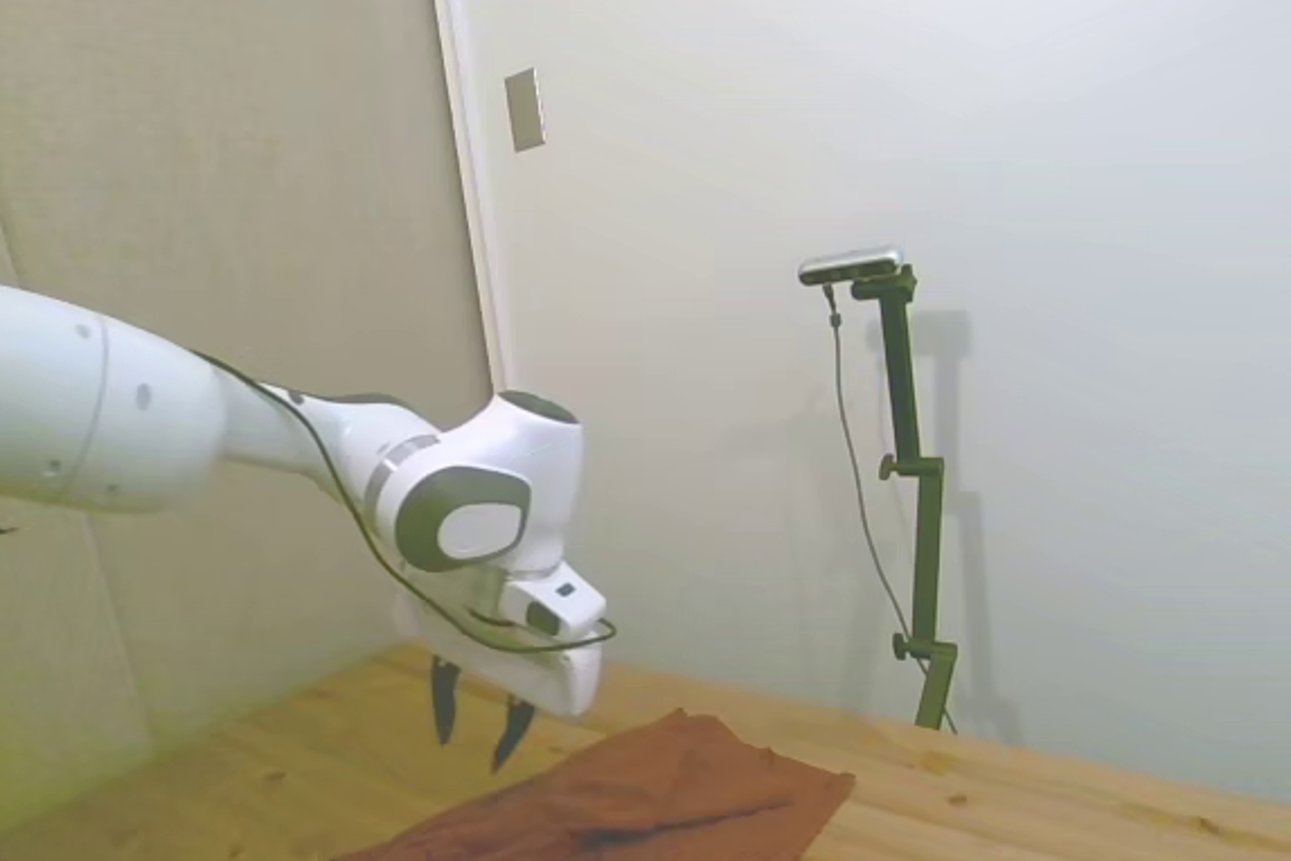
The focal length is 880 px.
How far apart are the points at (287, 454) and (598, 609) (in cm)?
27.9
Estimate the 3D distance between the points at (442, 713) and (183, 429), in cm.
42.0
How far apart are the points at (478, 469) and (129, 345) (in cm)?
24.7
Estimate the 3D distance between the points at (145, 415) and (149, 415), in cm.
0.2
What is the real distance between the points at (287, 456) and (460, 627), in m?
0.216
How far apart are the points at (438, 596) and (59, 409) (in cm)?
38.8
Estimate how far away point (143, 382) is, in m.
0.468
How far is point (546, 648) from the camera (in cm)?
73.9
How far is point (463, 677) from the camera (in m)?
0.820
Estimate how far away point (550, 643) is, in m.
0.725
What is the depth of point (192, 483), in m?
0.515
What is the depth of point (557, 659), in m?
0.736
